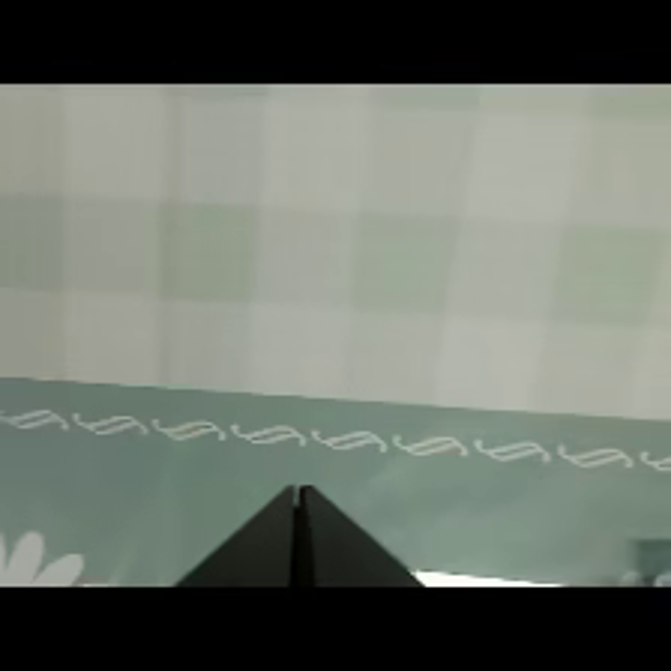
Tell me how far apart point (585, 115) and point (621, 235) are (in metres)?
0.05

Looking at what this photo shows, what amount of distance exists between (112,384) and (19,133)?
4.56 inches

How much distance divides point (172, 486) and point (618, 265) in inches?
8.94

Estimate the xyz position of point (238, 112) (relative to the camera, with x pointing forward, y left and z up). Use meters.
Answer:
(0.283, 0.022, 0.108)

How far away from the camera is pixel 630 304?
0.989ft

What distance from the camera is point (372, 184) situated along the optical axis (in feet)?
0.95

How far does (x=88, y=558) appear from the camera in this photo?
1.141 feet

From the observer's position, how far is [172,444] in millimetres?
329

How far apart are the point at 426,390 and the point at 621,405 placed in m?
0.09

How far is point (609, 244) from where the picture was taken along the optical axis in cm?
29.3

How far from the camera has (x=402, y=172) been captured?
28.7cm

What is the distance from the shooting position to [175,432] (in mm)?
329

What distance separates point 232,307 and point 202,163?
0.206ft

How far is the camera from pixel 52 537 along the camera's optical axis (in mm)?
345

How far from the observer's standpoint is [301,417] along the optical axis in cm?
32.4

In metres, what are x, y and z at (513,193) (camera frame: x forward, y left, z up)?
(0.288, -0.093, 0.075)

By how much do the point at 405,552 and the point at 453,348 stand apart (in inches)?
4.17

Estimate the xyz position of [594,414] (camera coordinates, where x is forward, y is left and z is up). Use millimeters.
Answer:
(319, -140, -20)
